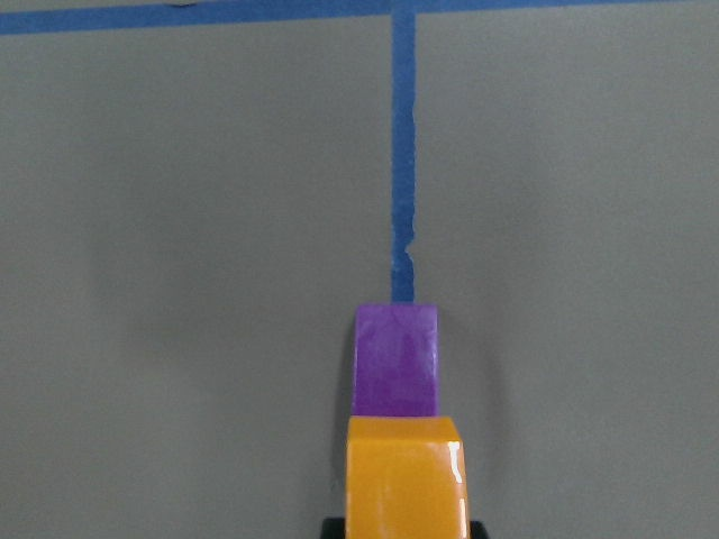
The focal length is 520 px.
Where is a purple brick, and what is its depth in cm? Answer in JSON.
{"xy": [396, 336], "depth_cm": 19.2}
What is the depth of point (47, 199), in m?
0.234
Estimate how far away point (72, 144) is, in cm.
23.2
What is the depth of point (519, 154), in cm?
21.3
